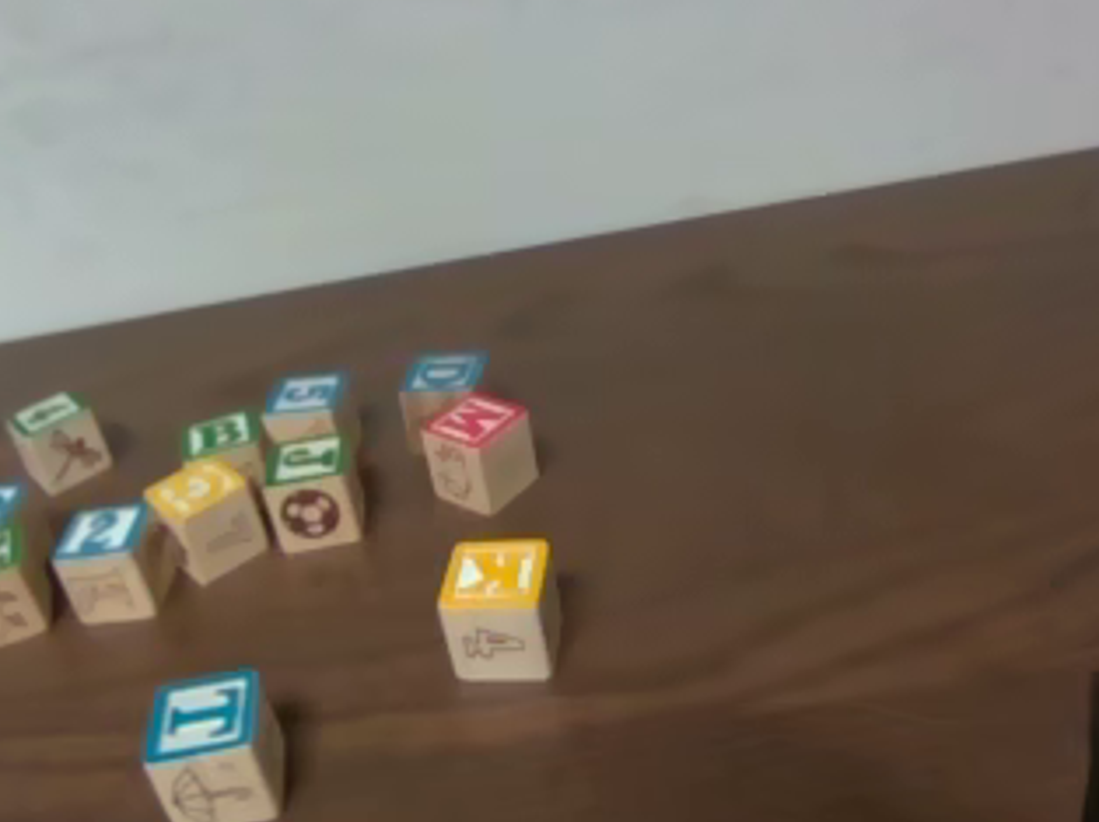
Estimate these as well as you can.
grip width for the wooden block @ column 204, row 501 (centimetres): 3.0
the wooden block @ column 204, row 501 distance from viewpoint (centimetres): 40.4
